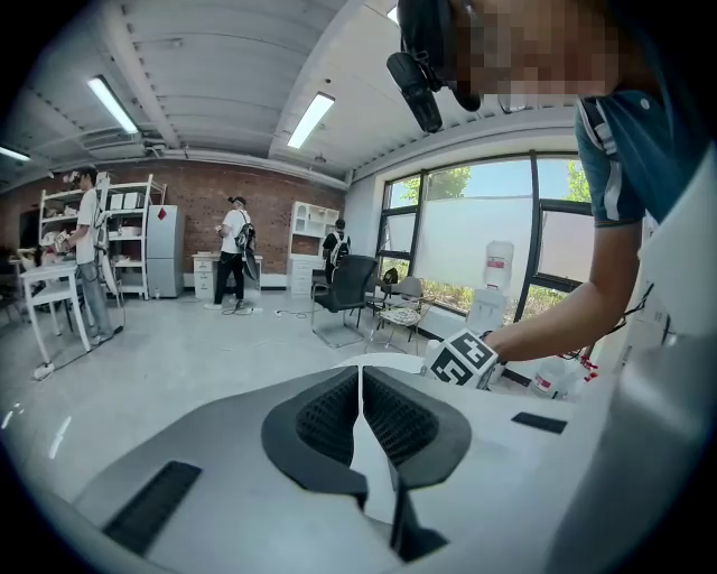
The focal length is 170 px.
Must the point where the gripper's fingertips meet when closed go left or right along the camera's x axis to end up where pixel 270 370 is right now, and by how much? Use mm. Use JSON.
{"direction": "left", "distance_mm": 726}

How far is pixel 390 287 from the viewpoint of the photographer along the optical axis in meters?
2.388

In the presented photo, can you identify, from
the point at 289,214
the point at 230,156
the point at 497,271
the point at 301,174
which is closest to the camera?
the point at 497,271

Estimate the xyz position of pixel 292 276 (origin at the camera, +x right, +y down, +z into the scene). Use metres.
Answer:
(-1.193, -0.172, 2.978)

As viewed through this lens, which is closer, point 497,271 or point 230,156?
point 497,271

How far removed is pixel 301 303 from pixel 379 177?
2780mm

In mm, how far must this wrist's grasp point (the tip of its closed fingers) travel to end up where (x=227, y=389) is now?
1390

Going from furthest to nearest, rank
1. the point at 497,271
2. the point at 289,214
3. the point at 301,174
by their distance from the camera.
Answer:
the point at 289,214 → the point at 301,174 → the point at 497,271

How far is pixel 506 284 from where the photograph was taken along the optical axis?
1259 millimetres

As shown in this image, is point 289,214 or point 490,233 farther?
point 289,214

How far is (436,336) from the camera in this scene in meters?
2.064

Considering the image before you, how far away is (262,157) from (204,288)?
2798 millimetres

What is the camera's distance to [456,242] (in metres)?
2.135

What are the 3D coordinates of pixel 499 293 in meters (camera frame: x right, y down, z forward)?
(1.255, 0.067, 1.246)

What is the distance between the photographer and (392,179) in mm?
2974

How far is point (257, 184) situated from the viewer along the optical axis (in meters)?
2.686

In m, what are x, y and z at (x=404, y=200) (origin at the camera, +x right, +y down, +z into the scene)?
(0.866, -1.581, 2.858)

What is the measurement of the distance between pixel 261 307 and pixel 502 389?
10.437 ft

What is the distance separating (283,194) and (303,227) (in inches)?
31.60

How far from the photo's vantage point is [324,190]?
3.446 m

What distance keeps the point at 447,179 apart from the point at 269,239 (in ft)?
11.024

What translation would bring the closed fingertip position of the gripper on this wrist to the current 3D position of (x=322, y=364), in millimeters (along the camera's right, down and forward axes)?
(-328, 654, 1297)

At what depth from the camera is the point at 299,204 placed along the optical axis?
3.046 metres

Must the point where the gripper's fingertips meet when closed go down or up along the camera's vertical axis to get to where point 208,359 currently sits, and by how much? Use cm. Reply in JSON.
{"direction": "down", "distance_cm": 58.1}

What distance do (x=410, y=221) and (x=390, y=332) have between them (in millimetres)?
1917

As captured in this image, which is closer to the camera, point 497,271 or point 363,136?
point 497,271

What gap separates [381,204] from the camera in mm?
3174
